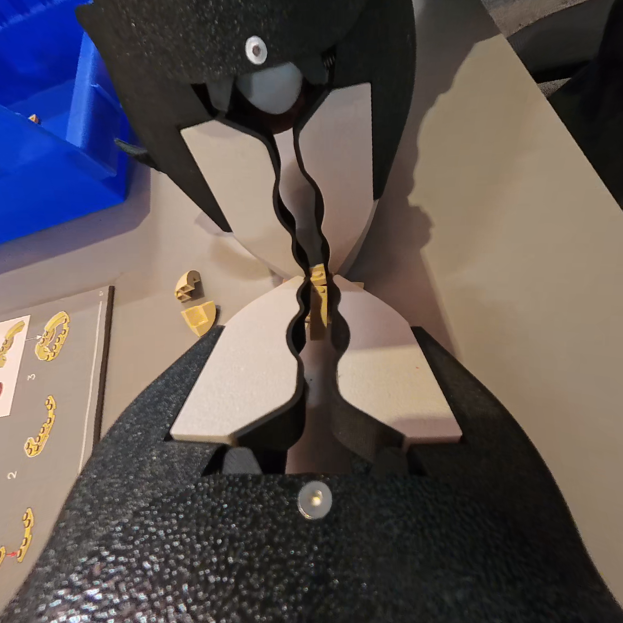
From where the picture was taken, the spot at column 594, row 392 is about 0.121 metres away.
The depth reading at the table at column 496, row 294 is 0.143 metres.
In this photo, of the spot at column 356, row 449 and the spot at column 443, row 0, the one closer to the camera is the spot at column 356, row 449.
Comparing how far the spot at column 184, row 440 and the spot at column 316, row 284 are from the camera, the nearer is the spot at column 184, row 440.
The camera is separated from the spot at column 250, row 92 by 0.102 metres.
